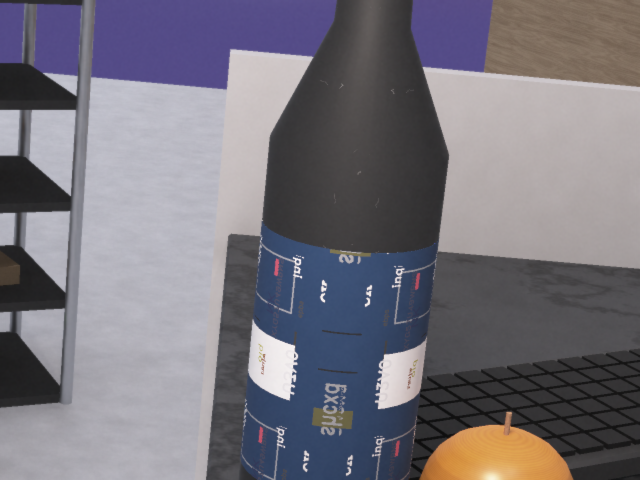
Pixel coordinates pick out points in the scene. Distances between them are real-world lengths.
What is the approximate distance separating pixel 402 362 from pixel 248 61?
1.743 feet

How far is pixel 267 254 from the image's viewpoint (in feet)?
2.149

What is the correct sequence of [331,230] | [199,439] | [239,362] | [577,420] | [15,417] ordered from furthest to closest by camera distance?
[15,417] > [199,439] > [239,362] > [577,420] > [331,230]

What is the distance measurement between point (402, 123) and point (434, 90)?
53.6 cm

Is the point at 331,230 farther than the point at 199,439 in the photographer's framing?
No

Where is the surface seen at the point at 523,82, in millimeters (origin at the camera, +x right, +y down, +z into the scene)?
(151, -117, 1159)

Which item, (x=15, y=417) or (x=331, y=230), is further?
(x=15, y=417)

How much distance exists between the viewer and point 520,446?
677mm

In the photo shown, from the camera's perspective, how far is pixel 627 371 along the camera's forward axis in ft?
3.031

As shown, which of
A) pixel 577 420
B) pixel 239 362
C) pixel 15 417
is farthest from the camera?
pixel 15 417

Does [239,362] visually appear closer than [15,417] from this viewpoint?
Yes

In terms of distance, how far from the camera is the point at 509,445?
67.6 centimetres

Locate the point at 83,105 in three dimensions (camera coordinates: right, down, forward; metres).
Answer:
(-0.355, -0.202, 2.350)

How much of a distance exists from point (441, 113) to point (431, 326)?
8.19 inches

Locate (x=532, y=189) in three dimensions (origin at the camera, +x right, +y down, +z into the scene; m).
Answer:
(0.161, -0.038, 1.182)

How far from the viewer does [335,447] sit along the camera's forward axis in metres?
0.656

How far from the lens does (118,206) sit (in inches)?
143.35

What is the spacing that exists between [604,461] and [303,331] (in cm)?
23.1

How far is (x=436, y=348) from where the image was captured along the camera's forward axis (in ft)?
3.217

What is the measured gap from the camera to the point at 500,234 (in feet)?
3.908

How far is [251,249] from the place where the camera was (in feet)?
3.771

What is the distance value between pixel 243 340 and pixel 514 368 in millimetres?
168

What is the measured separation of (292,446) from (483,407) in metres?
0.211
